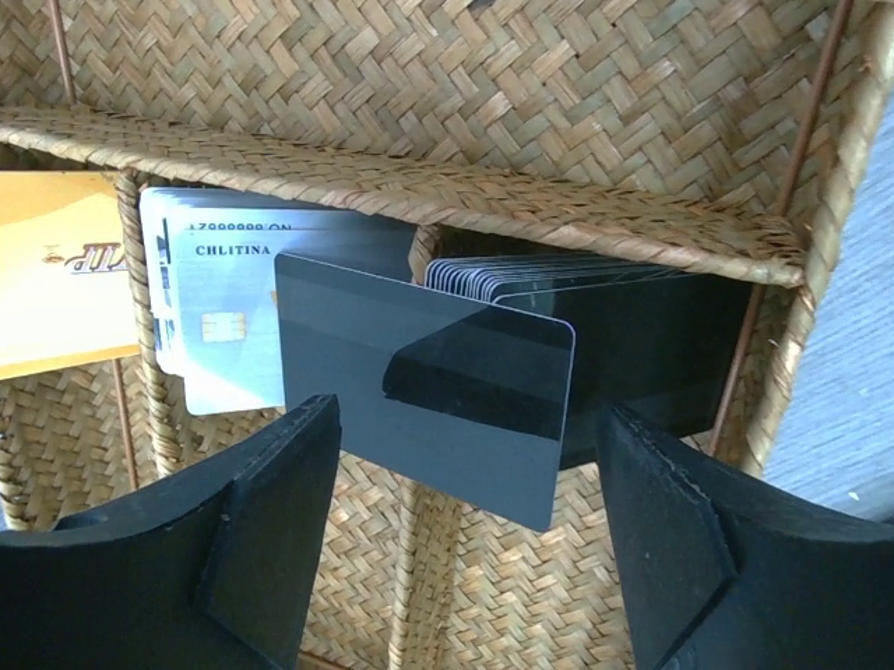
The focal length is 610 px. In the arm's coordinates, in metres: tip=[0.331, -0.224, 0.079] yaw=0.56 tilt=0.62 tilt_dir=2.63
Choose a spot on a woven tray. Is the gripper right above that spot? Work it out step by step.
Woven tray: pixel (655, 108)
Spot straight below the gripper: (463, 410)
Gap right in the image ≈ 0.037 m
Gap up in the image ≈ 0.071 m
Image right, in the arm's axes = (cos(yaw), sin(yaw)) = (cos(0.56), sin(0.56)) = (0.847, 0.531)
Image up, in the arm's axes = (-sin(yaw), cos(yaw)) = (-0.531, 0.847)
Move = gap right * image right + gap up * image up = 0.037 * (0.847, 0.531) + 0.071 * (-0.531, 0.847) = (-0.006, 0.080) m
Target = tip + move = (0.331, -0.224) + (-0.006, 0.080) = (0.325, -0.144) m
Distance to move = sqrt((-0.006)^2 + 0.080^2) = 0.080 m
Lined up (within 0.02 m)? 0.080 >= 0.02, so no
